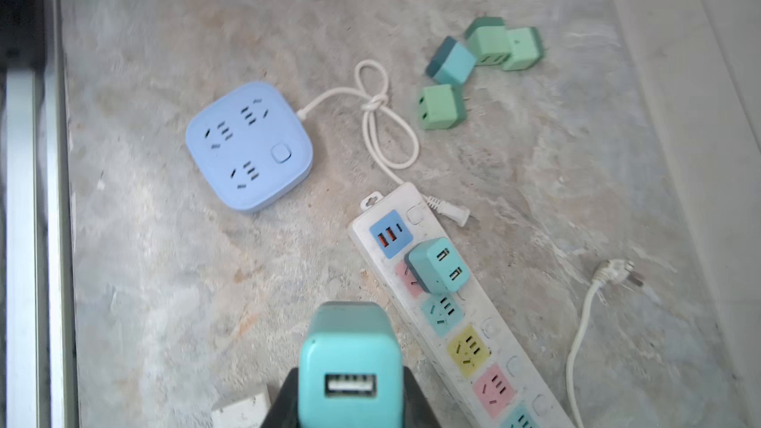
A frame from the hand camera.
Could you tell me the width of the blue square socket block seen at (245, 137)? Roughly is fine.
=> Roughly 10 centimetres.
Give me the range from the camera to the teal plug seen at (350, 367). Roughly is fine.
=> Roughly 7 centimetres.
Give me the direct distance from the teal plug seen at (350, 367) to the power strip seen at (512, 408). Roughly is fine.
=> Roughly 31 centimetres.
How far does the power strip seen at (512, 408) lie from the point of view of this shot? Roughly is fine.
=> Roughly 29 centimetres.
